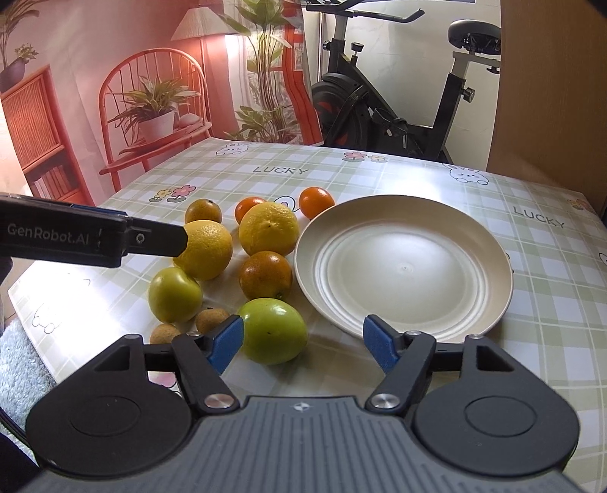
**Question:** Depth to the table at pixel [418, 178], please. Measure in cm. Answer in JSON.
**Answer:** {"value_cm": 39.6}

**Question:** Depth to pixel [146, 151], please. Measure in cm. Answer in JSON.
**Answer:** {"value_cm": 83.8}

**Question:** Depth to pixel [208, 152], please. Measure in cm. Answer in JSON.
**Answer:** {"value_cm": 56.8}

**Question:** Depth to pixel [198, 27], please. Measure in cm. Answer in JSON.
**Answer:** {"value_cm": 71.4}

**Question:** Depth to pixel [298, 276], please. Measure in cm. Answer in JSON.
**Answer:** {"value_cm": 21.7}

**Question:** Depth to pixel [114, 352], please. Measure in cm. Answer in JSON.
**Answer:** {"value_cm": 6.9}

